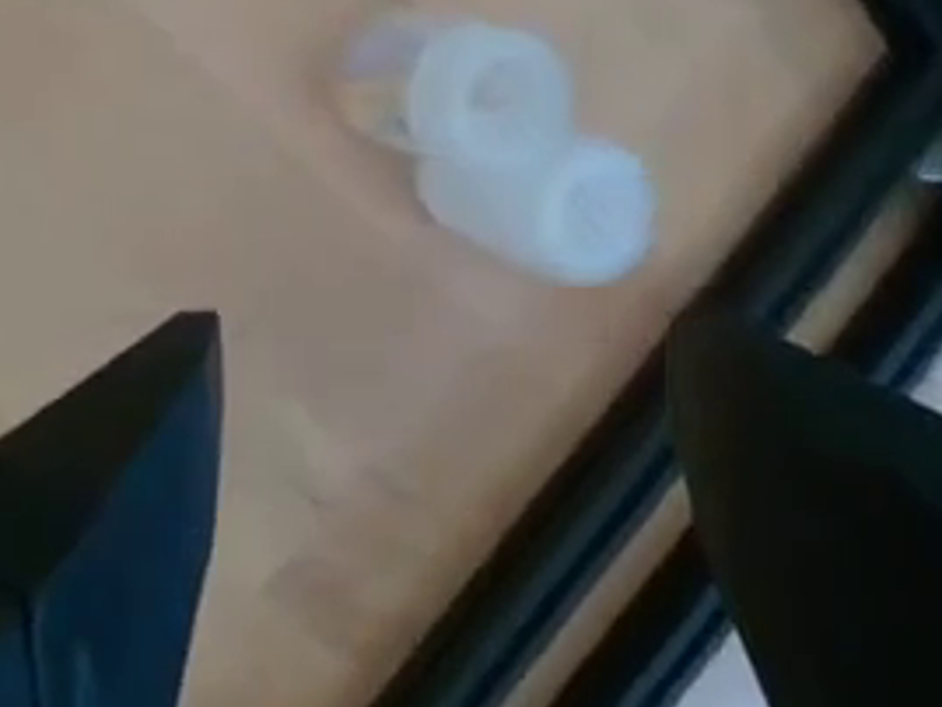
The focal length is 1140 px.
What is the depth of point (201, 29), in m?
0.272
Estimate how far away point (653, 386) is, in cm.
33.3
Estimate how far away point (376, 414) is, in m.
0.309
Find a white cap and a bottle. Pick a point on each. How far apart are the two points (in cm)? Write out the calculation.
White cap: at (558, 211), depth ≈ 24.6 cm
Bottle: at (456, 82), depth ≈ 24.0 cm
Gap in the image plane ≈ 3.6 cm
Depth gap = 24.6 − 24.0 = 0.6 cm
Straight-line distance = √(gap in the image plane² + depth gap²) = √(3.6² + 0.6²) = 3.6 cm
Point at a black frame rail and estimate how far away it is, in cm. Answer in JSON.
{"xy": [576, 533], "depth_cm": 31.9}
